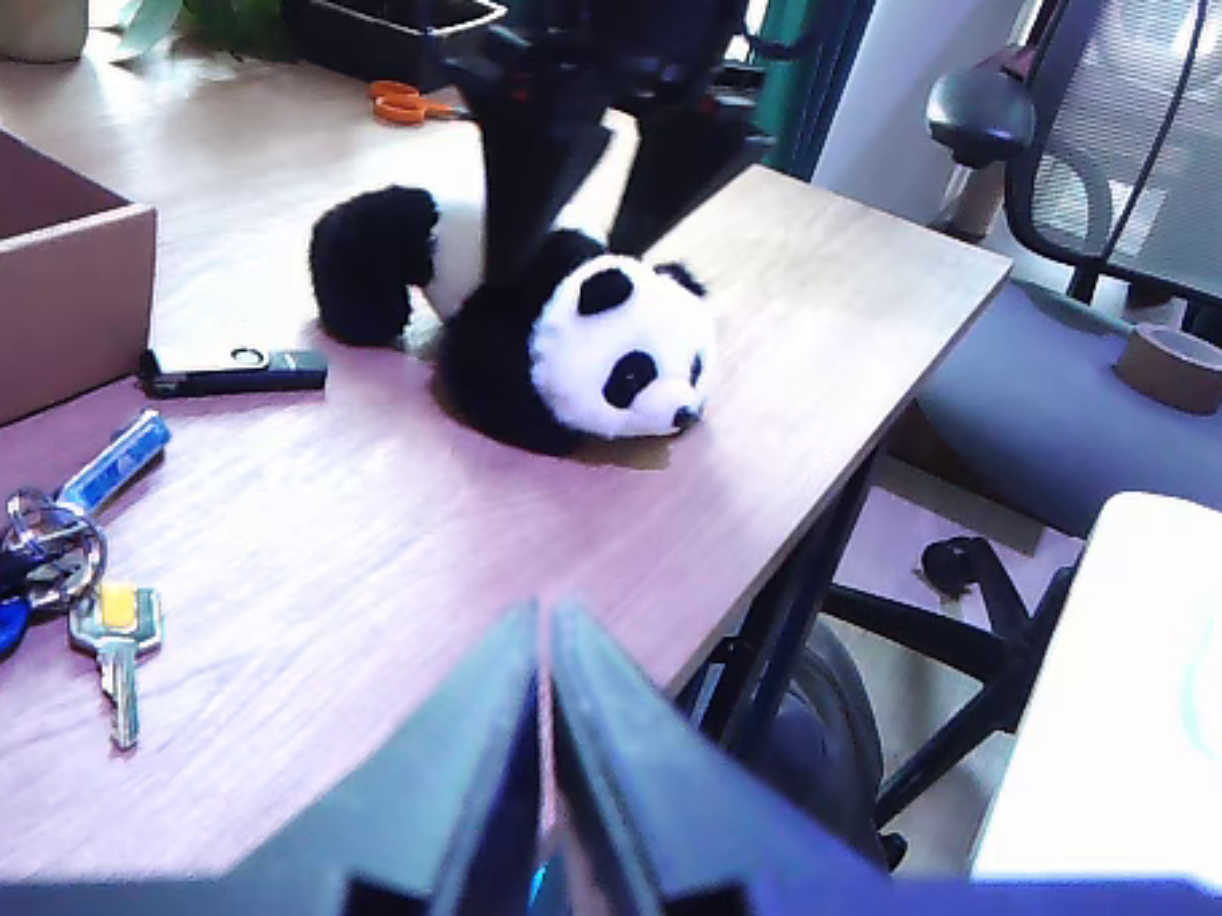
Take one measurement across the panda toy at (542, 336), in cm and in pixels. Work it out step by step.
True span ≈ 16.9 cm
Opposite edges: (312, 277), (710, 380)
Span in pixels = √((710 − 312)² + (380 − 277)²) = 411 px
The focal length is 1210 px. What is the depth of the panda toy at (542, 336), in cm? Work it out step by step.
Depth = focal length × true span ÷ span in pixels = 1210 × 16.9 ÷ 411 = 49.8 cm
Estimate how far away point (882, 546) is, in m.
1.77
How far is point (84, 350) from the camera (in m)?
0.43
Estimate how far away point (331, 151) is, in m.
0.69
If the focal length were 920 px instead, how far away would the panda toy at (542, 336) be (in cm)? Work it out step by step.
Depth = focal length × true span ÷ span in pixels = 920 × 16.9 ÷ 411 = 37.8 cm
